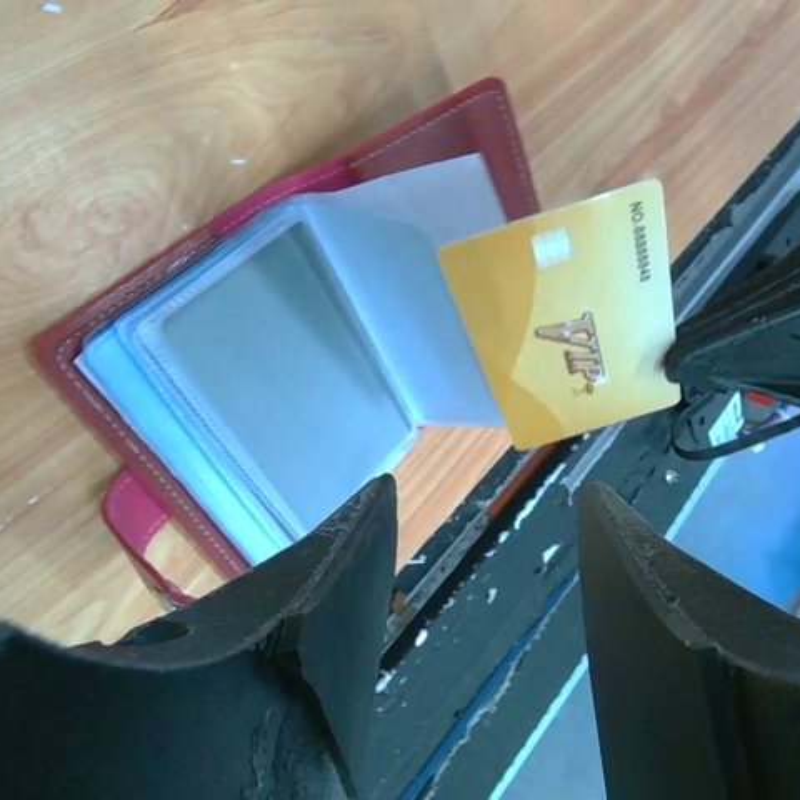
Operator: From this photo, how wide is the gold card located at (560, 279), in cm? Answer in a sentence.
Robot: The physical width of the gold card located at (560, 279) comes out to 5.3cm.
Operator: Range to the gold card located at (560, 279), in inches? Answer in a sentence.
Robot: From the viewpoint of this photo, the gold card located at (560, 279) is 6.9in away.
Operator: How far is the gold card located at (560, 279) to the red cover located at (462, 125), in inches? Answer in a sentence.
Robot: A straight line from the gold card located at (560, 279) to the red cover located at (462, 125) would be 3.0in long.
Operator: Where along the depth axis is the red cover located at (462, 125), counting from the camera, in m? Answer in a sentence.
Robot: The distance between the lens and the red cover located at (462, 125) is 0.223m.
